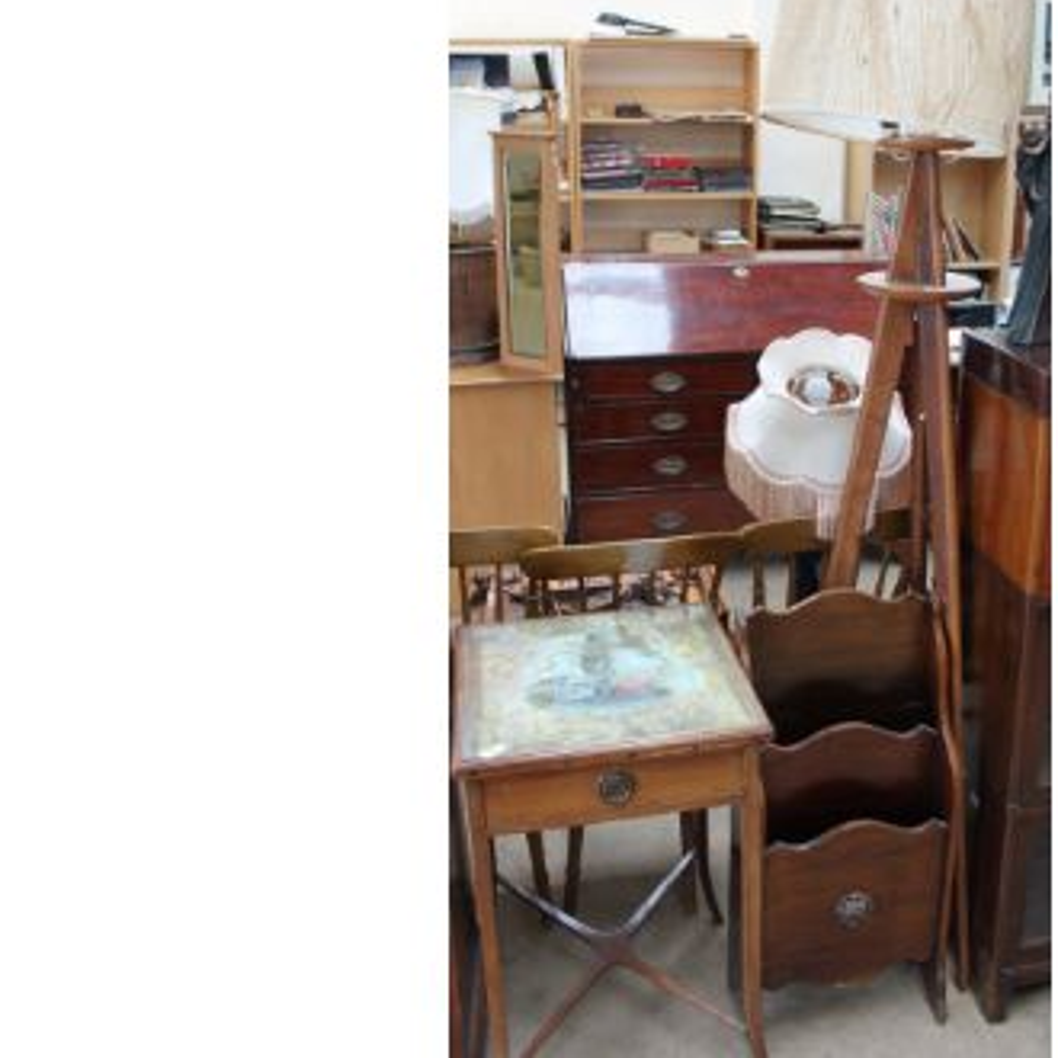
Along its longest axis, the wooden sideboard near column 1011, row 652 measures 1.2 m.
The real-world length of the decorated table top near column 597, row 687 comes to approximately 0.5 m.
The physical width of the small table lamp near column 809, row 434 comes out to 0.4 m.
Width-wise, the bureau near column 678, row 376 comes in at 0.9 m.
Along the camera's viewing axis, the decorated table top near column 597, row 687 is 2.6 m out.
